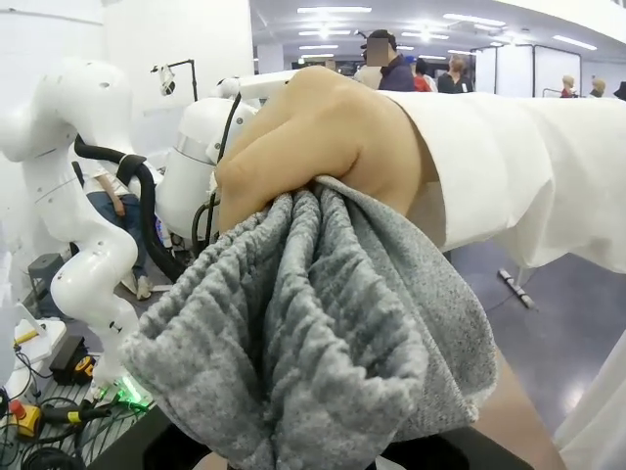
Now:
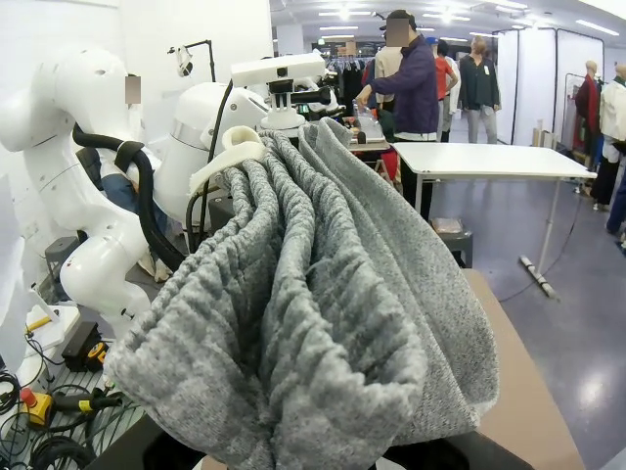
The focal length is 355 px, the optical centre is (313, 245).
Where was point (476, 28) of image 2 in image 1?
[455, 46]
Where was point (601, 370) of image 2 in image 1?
[580, 377]
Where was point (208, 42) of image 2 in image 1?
[191, 61]
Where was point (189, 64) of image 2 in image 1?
[171, 83]
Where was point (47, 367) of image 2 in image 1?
[35, 380]
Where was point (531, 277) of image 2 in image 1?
[510, 289]
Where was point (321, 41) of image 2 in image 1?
[301, 60]
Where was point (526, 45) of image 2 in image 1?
[504, 62]
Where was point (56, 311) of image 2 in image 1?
[43, 326]
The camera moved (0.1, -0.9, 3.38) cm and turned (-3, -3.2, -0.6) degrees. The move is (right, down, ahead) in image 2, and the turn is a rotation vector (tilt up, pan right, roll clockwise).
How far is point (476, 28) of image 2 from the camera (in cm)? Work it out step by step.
Match in image 1: (455, 46)
Lens distortion: too large to triangulate
Depth ≈ 502.9 cm
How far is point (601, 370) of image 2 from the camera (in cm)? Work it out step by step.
Match in image 1: (580, 377)
Lens distortion: too large to triangulate
Depth ≈ 135.1 cm
